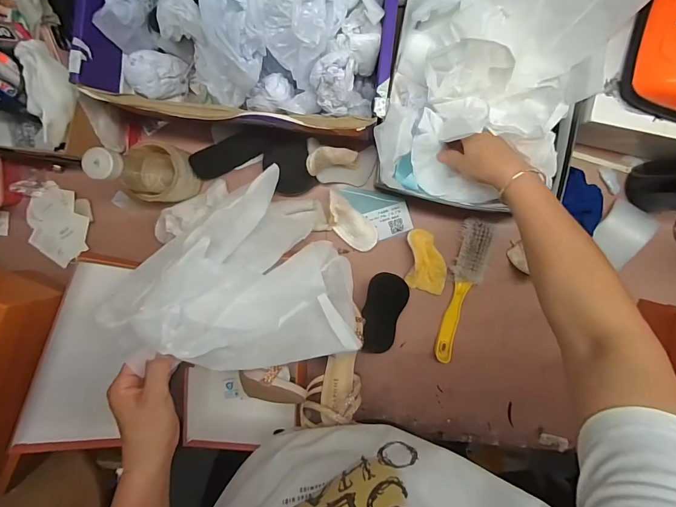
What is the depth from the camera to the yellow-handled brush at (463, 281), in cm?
57.5
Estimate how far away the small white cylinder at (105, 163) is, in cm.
43.4
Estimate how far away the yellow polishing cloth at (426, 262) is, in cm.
57.5
